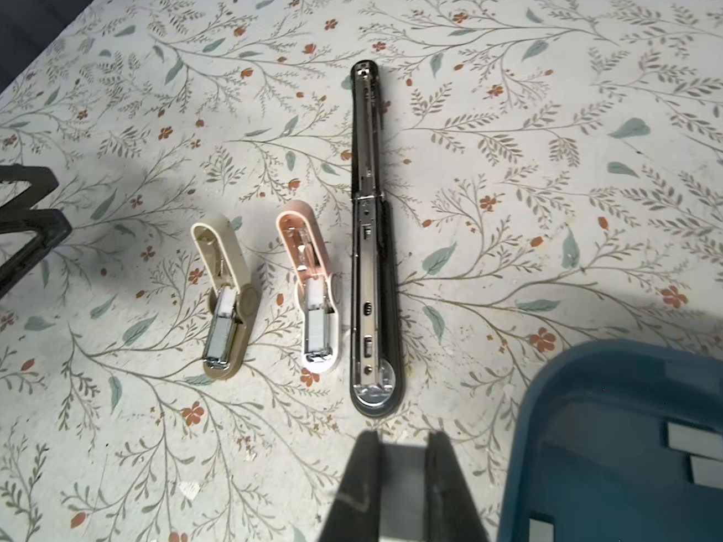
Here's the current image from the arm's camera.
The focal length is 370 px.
- the staples at <694, 441> depth estimate: 192mm.
- depth reading for point <547, 365>: 175mm.
- additional distance point <136, 253> beyond point <390, 296>: 100mm.
- farther from viewpoint point <276, 27> vs point <116, 523>: Point <276, 27>.
- z offset point <300, 34> from point <620, 485>: 222mm.
